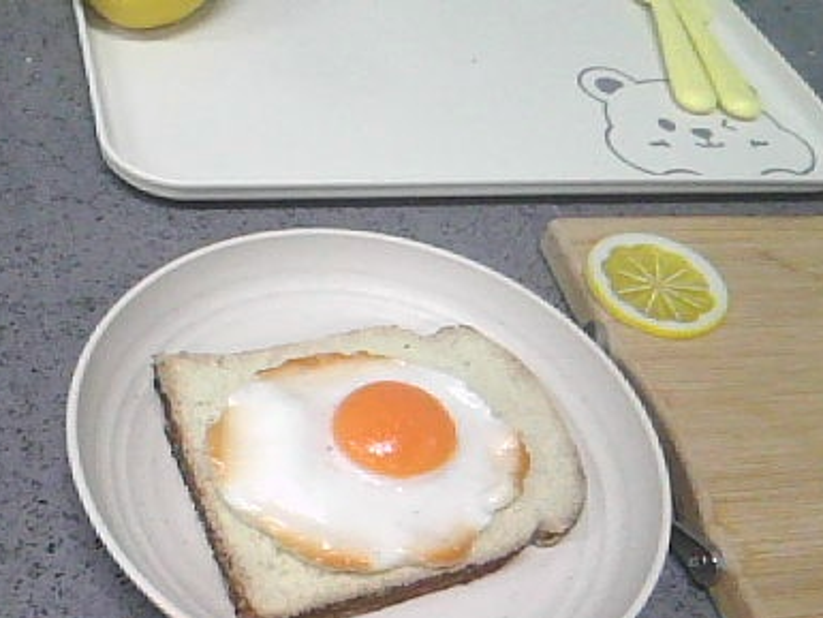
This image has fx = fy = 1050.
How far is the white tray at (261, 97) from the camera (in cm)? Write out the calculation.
Physical span ≈ 37.5 cm
Edges: (92, 99), (819, 99)
Span in pixels = 819 - 92 = 727 px
Distance from the camera = focal length * physical span / span in pixels = 1050 * 37.5 / 727 = 54.2 cm
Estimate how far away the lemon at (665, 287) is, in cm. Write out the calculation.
Physical span ≈ 6.0 cm
Edges: (587, 256), (726, 312)
Span in pixels = sqrt((726 - 587)^2 + (312 - 256)^2) = 150 px
Distance from the camera = focal length * physical span / span in pixels = 1050 * 6.0 / 150 = 42.0 cm
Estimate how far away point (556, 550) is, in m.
0.351
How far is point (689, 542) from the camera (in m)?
0.357
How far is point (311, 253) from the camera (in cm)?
40.0
